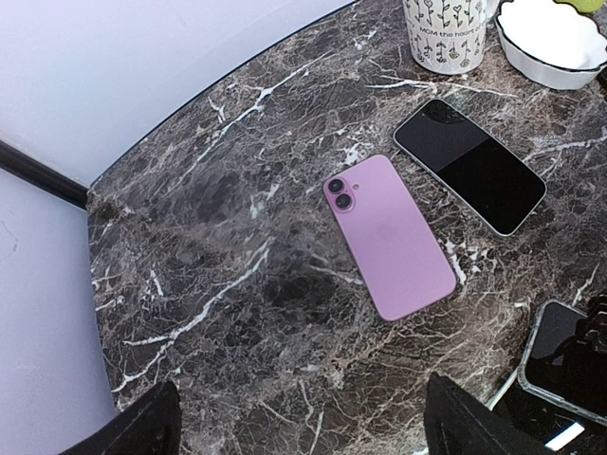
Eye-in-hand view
tool-frame up/down offset to the bare black phone located at x=469, y=164	0.034 m up
sensor-to-bare black phone located at x=469, y=164 distance	0.259 m
remaining stroke from the jaw tips to the purple phone located at x=389, y=237	0.181 m
fingertip-to-purple phone located at x=389, y=237 lateral offset	0.076 m to the right
the bare black phone located at x=469, y=164 left-right offset from the fingertips	0.152 m to the right
